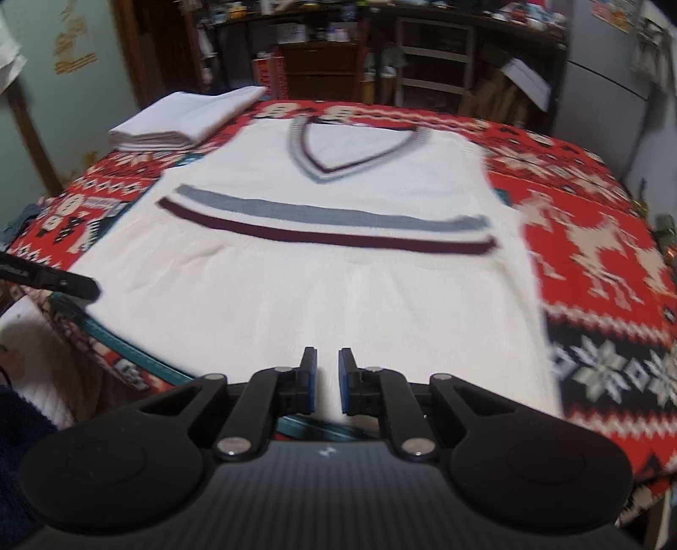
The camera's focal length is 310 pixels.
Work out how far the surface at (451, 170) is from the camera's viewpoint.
33.0 centimetres.

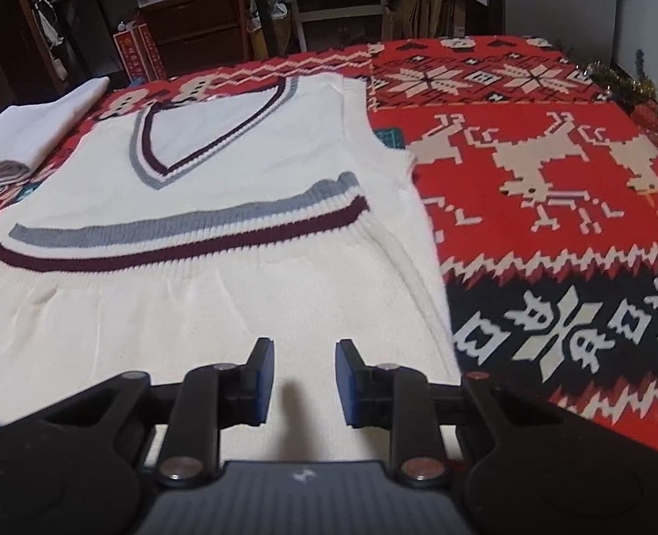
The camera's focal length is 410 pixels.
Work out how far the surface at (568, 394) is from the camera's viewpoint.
17.0 centimetres.

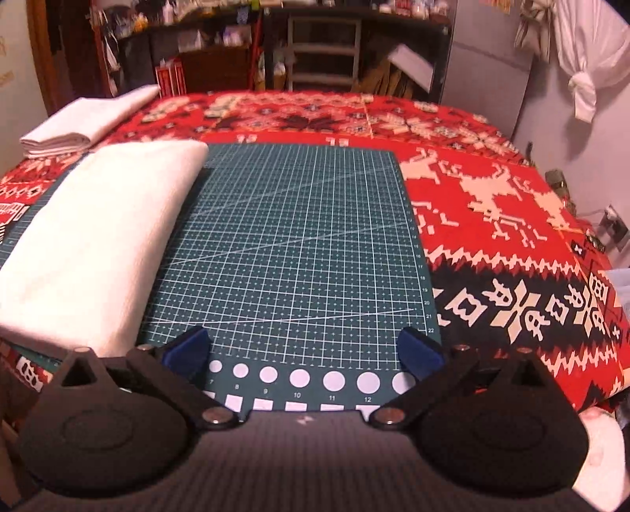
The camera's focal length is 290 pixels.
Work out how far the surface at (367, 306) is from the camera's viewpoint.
17.3 centimetres.

